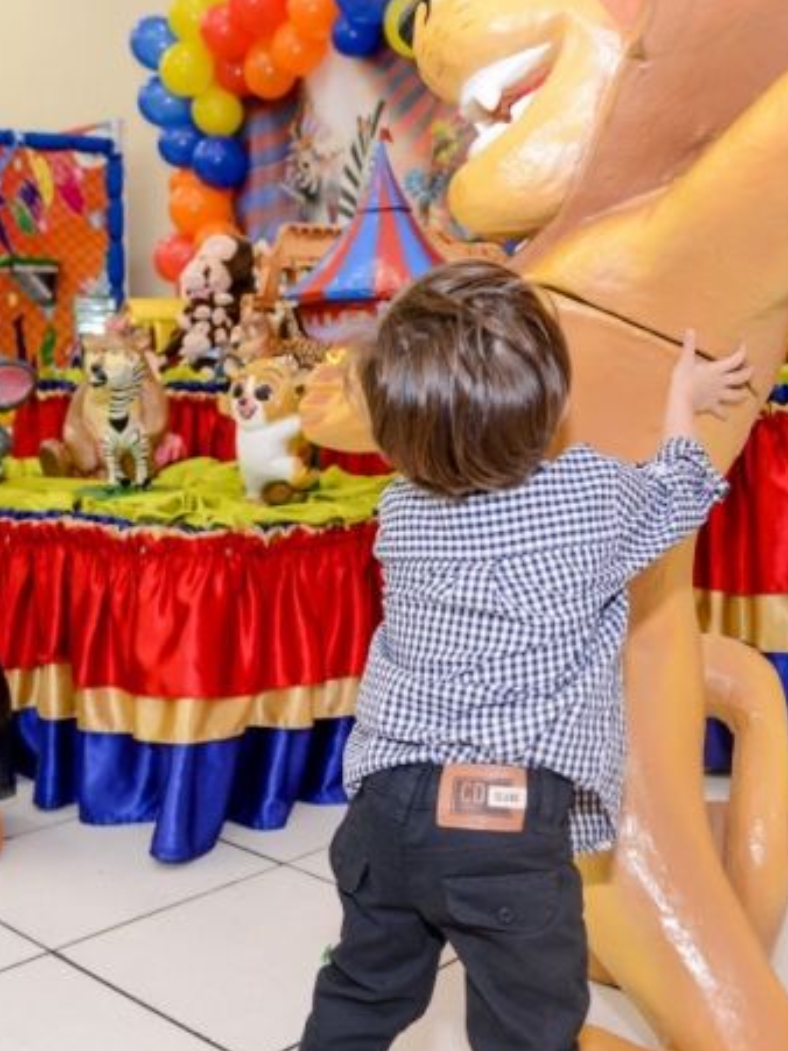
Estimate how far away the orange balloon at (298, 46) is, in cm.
466.4
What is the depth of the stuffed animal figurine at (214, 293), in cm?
334.0
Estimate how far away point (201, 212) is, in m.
5.293
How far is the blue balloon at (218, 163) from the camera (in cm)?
520.7
